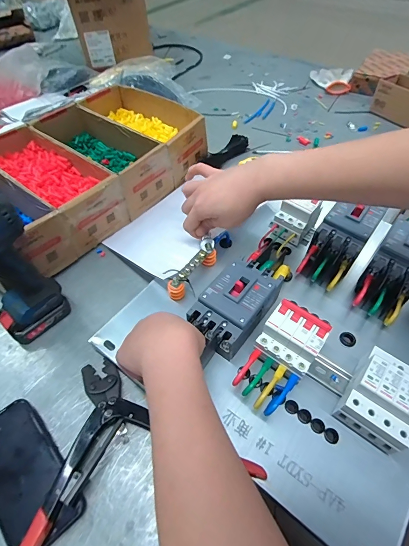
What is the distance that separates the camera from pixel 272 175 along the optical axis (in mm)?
422

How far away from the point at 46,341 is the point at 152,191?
343 millimetres

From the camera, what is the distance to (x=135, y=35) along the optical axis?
1.105m

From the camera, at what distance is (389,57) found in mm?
1040

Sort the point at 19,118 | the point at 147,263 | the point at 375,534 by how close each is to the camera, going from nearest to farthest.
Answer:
the point at 375,534 → the point at 147,263 → the point at 19,118

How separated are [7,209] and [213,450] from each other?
1.157ft

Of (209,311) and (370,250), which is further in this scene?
(370,250)

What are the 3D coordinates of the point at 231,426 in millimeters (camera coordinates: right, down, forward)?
(33, 187, 402)

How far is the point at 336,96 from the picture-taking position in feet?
3.297

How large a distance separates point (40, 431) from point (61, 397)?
47 millimetres

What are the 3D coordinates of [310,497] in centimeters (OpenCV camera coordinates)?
(11.5, 24.4, 36.0)

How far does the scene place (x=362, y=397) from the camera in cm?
37.5

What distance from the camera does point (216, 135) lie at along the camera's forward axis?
0.929 m

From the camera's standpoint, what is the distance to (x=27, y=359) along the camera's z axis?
1.611ft

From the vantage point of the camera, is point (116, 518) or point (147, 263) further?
point (147, 263)

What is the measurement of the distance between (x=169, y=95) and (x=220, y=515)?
1006mm

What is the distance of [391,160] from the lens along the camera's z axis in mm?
347

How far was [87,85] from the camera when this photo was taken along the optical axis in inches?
42.73

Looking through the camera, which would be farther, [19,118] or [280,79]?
[280,79]

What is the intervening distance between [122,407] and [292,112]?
0.908 m

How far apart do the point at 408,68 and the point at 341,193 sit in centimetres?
92.3

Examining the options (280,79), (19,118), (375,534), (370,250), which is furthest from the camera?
(280,79)

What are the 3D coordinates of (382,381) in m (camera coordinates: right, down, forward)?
(0.197, 0.120, 0.366)
